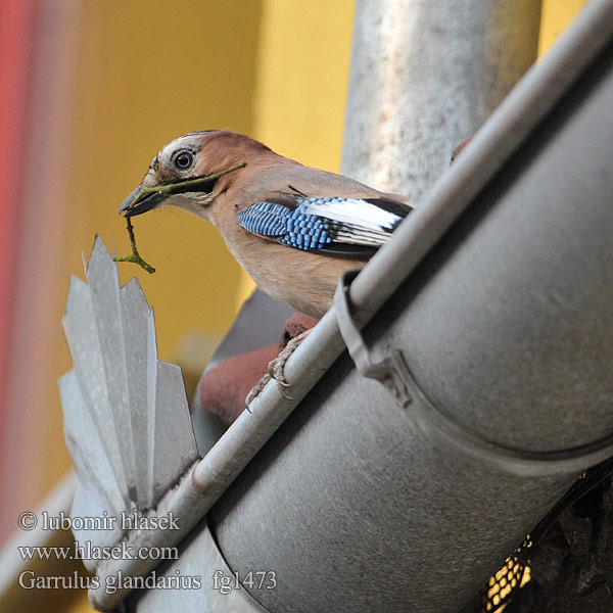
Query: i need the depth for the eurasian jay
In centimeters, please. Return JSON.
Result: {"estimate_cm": 68.3}
